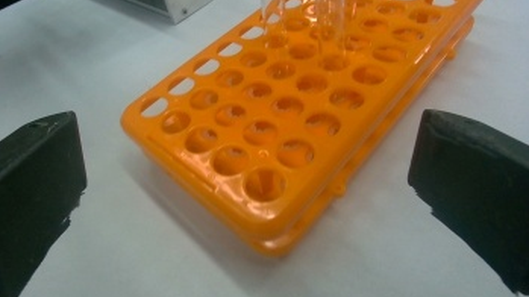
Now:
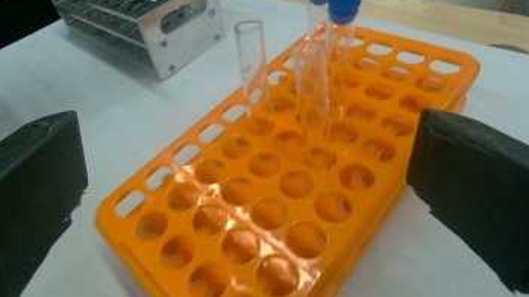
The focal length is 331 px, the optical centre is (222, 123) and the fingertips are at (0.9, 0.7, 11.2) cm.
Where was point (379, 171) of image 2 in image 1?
[389, 70]
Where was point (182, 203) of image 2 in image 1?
[204, 104]
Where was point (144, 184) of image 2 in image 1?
[167, 91]
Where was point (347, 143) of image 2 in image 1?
[359, 50]
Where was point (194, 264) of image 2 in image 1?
[217, 146]
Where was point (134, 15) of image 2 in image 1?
out of view
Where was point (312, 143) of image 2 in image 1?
[326, 52]
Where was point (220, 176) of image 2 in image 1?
[239, 81]
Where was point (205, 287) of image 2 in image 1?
[227, 164]
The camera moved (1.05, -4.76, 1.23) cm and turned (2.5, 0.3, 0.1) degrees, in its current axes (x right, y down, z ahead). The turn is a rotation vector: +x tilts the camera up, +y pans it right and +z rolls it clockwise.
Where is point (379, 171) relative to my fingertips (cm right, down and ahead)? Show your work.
Same point in image 1: (389, 70)
Lens distortion: small
With the camera's turn undone = (389, 70) rotated by (-2.5, -0.3, -0.1) degrees = (386, 85)
Shift in y = 85 - 171 = -86 px
Pixels from centre = 85 - 123 = -38 px
Depth = (focal length · move down - pixels from centre · move ahead) / shift = (331 · (-4.76) - (-38) · 1.23) / (-86) = (-1575.56 - (-46.74)) / (-86) = -1528.82 / (-86) = 17.8 cm
Right of the camera = (x - centre x) · depth / focal length = (379 - 222) · 17.8 / 331 = 8.4 cm
Down from the camera = (y - centre y) · depth / focal length = (171 - 123) · 17.8 / 331 = 2.6 cm
From the fingertips = (right, down, depth) - fingertips = (8.4, 2.6, 17.8) - (0.9, 0.7, 11.2) = (7.5, 1.9, 6.6) cm
Between the fingers? no
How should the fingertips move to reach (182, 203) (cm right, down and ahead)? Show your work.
Same point in image 1: (204, 104)
Lens distortion: small
With the camera's turn undone = (204, 104) rotated by (-2.5, -0.3, -0.1) degrees = (202, 118)
Shift in y = 118 - 203 = -85 px
Pixels from centre = 118 - 123 = -5 px
Depth = (focal length · move down - pixels from centre · move ahead) / shift = (331 · (-4.76) - (-5) · 1.23) / (-85) = (-1575.56 - (-6.15)) / (-85) = -1569.41 / (-85) = 18.5 cm
Right of the camera = (x - centre x) · depth / focal length = (182 - 222) · 18.5 / 331 = -2.2 cm
Down from the camera = (y - centre y) · depth / focal length = (203 - 123) · 18.5 / 331 = 4.5 cm
From the fingertips = (right, down, depth) - fingertips = (-2.2, 4.5, 18.5) - (0.9, 0.7, 11.2) = (-3.1, 3.8, 7.3) cm
Between the fingers? no
